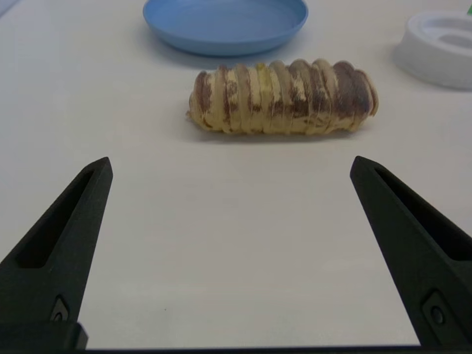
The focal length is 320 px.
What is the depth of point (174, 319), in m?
0.162
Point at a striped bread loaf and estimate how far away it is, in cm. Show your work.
Position in the image: (283, 97)
Opposite edges: (189, 97), (378, 97)
Size in pixels = 378 - 189 = 189 px
Actual size ≈ 15.1 cm
Depth = focal length × actual size / size in pixels = 320 × 15.1 / 189 = 25.6 cm
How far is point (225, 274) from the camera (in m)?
0.178
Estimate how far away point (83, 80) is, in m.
0.323
